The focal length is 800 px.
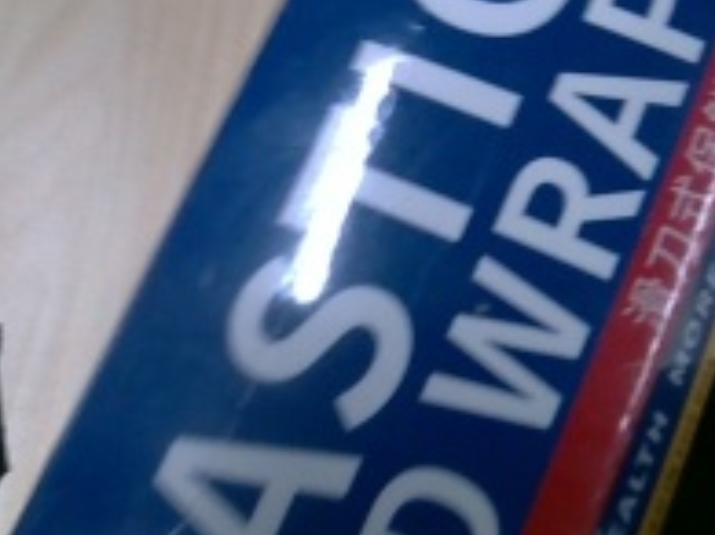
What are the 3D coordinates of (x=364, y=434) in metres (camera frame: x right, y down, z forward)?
(0.000, 0.014, 0.068)

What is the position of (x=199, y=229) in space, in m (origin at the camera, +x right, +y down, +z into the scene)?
(-0.014, -0.004, 0.071)

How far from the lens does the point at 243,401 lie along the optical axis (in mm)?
68

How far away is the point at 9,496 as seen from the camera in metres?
0.202

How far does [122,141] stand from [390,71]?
0.179 m

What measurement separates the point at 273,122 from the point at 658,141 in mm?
33

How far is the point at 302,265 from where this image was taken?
7.0cm

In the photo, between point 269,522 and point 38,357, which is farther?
point 38,357

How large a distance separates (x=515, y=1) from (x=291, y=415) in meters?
0.041

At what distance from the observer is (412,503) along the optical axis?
6.7cm

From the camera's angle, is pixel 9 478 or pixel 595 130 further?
pixel 9 478

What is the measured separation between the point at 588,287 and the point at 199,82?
19.6 centimetres

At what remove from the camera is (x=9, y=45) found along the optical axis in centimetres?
23.1

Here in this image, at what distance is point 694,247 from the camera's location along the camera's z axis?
72 mm

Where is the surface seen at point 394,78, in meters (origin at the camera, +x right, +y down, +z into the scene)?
(0.003, -0.017, 0.072)

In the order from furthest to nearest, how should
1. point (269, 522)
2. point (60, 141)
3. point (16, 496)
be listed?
1. point (60, 141)
2. point (16, 496)
3. point (269, 522)

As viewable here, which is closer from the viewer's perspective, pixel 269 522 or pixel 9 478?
pixel 269 522

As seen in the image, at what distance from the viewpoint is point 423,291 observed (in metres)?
0.069

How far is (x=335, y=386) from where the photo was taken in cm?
6.9

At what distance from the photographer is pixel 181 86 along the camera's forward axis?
242 mm

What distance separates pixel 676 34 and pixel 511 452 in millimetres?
39

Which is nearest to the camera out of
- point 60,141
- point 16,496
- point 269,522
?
point 269,522

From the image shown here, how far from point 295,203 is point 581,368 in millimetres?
28
